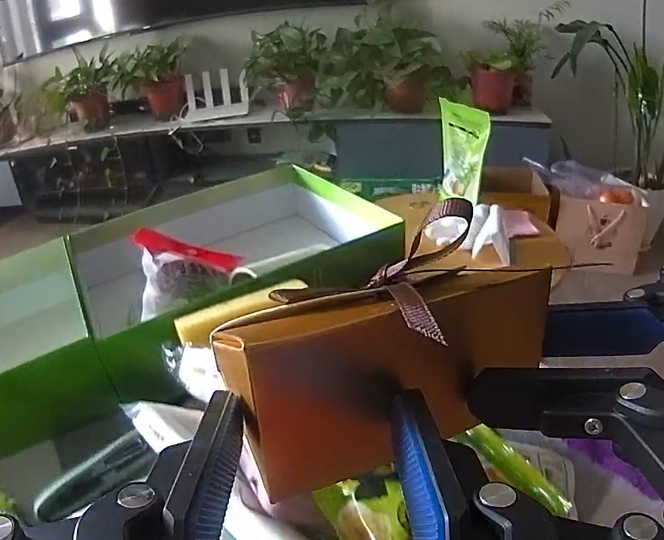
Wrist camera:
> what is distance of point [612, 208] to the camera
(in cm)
126
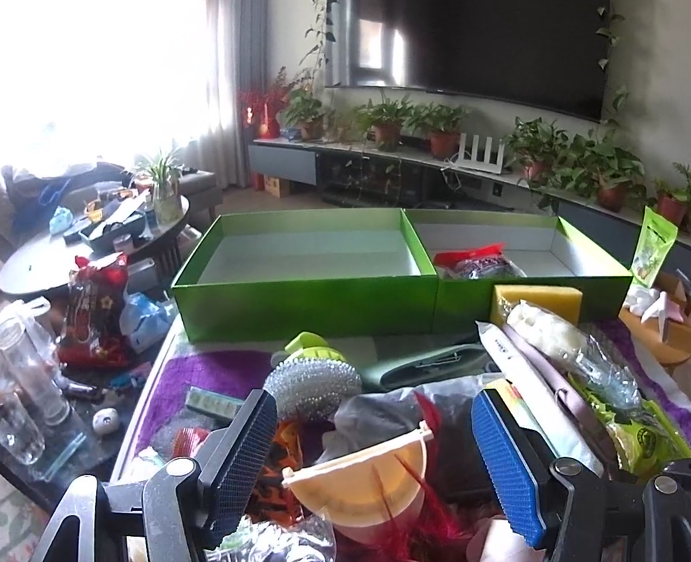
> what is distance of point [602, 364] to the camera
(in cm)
21
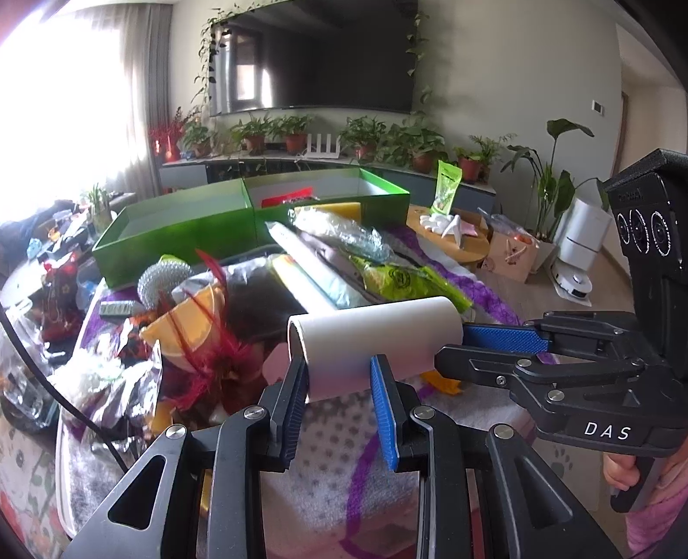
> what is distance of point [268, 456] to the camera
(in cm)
6
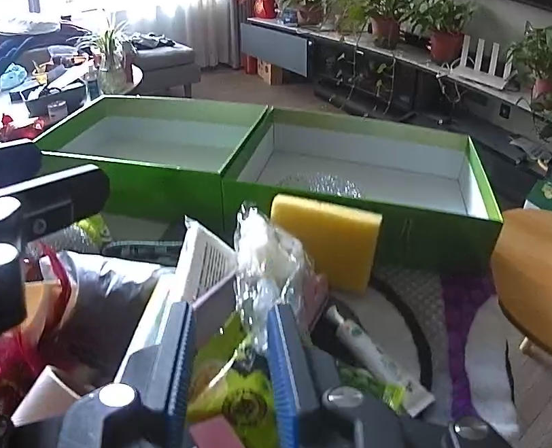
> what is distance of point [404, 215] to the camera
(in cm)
37
